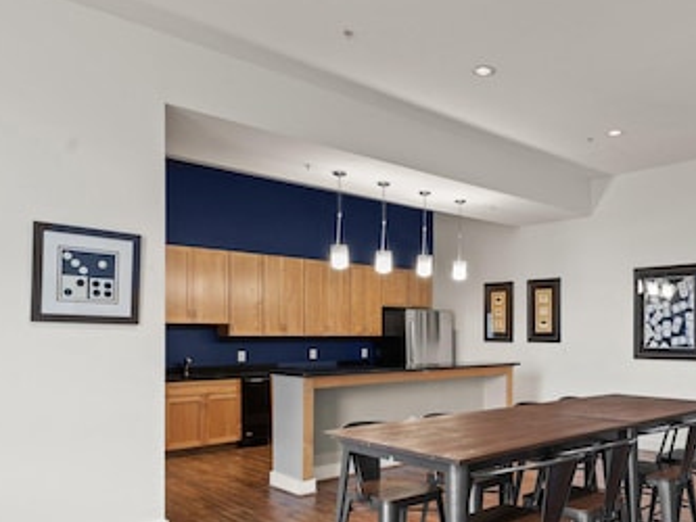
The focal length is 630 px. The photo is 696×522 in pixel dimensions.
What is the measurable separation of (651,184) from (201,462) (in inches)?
217

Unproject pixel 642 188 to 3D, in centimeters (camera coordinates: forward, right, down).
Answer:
(655, 325, -80)

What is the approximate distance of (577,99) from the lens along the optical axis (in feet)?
15.3

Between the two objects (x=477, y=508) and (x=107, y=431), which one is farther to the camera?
(x=107, y=431)

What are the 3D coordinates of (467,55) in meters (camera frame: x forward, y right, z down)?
(4.07, 0.78, -1.31)

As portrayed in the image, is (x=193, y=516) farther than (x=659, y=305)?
No

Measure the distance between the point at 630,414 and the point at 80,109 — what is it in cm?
358

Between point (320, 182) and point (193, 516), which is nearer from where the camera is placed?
point (193, 516)

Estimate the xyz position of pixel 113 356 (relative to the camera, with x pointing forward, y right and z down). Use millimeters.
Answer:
(3910, -1334, 574)

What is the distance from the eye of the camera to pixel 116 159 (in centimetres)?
397

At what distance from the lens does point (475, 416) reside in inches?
135

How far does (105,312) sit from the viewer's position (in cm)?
389

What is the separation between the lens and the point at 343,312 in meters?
8.11

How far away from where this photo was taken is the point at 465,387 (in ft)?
21.4

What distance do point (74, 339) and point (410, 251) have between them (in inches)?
223

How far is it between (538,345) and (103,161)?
18.0 feet

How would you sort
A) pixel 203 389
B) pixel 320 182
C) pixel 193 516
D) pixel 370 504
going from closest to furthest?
pixel 370 504, pixel 193 516, pixel 320 182, pixel 203 389

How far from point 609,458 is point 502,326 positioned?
559 centimetres

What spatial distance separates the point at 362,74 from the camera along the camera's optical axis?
4476mm

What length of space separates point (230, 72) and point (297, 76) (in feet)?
1.54

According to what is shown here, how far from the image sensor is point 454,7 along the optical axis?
11.5 ft

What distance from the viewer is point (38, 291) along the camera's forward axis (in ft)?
12.1

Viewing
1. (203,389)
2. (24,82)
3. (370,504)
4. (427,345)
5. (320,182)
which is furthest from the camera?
(427,345)
